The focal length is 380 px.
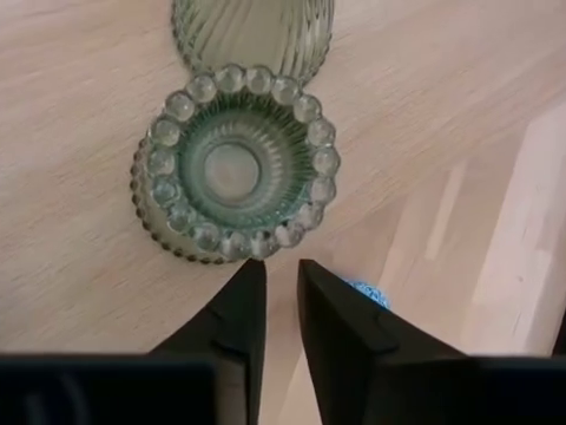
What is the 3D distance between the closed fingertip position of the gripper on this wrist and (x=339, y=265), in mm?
231

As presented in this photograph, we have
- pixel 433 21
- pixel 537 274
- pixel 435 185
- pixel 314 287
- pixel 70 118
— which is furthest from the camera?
pixel 537 274

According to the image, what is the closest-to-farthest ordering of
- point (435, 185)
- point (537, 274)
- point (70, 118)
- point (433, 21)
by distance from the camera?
point (70, 118) → point (433, 21) → point (435, 185) → point (537, 274)

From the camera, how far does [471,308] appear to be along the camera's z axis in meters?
0.368

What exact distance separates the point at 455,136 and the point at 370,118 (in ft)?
0.145

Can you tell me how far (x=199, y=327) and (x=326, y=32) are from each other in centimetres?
14.9

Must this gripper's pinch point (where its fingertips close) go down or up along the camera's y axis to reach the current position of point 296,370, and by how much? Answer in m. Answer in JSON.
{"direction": "down", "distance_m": 0.115}

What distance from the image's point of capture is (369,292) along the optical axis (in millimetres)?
297

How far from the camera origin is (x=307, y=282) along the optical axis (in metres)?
0.095

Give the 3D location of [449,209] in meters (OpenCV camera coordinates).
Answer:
(0.150, -0.003, 0.360)

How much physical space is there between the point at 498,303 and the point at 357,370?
368mm

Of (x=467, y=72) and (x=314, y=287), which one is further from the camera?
(x=467, y=72)

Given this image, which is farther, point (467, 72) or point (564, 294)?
point (564, 294)

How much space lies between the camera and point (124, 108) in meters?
0.151

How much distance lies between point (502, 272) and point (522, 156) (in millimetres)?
111

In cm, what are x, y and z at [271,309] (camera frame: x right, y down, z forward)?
(-1.0, 8.1, 32.0)

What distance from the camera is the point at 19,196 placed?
0.142 meters

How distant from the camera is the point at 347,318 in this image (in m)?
0.072

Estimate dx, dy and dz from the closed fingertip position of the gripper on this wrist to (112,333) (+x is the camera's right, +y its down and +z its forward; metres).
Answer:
(-0.071, 0.032, 0.043)

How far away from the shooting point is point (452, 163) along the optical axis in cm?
19.0

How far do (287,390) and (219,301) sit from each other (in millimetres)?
283

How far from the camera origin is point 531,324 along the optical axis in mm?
387

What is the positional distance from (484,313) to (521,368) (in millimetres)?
382

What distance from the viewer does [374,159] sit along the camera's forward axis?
0.180 metres

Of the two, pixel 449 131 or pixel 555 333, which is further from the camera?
pixel 555 333

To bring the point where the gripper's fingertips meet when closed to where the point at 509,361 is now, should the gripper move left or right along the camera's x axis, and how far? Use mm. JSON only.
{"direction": "right", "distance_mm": 20}

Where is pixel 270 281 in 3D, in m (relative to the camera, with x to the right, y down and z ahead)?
(-0.011, 0.057, 0.319)
